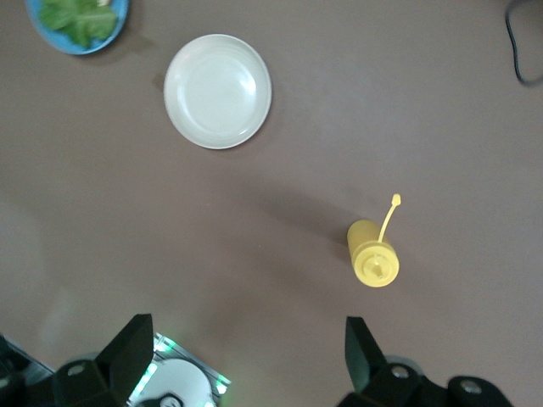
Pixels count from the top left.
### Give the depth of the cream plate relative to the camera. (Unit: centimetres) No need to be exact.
61 cm

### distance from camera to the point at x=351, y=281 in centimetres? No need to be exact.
64 cm

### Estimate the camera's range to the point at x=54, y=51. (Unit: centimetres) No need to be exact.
65 cm

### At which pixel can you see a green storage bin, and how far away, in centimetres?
I don't see a green storage bin.

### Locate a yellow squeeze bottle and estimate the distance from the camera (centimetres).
x=373, y=255, 46 cm

